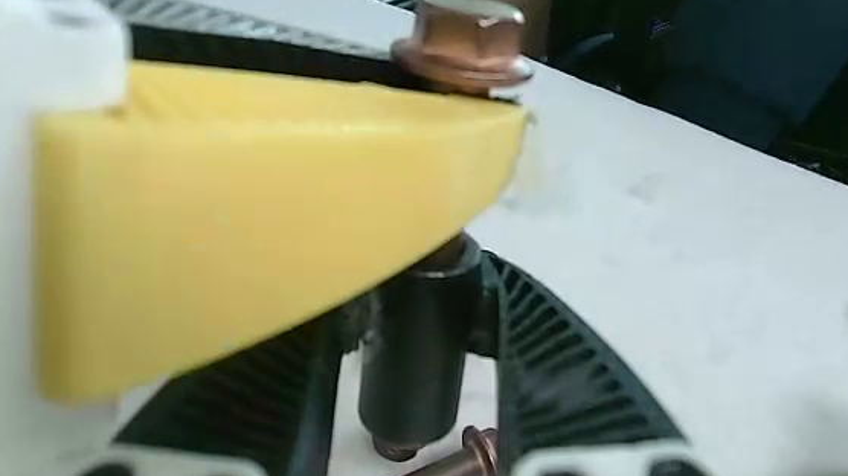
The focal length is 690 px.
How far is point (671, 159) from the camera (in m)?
0.386
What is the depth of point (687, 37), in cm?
63.1
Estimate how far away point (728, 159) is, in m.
0.396
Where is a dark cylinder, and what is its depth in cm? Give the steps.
Position in the image: (414, 345)
Opposite edges: (365, 335), (464, 353)
Apparent span = sqrt((464 - 365)^2 + (353 - 335)^2) = 101 px
Real span: about 1.8 cm
Distance = focal length * real span / apparent span = 690 * 1.8 / 101 = 12.3 cm
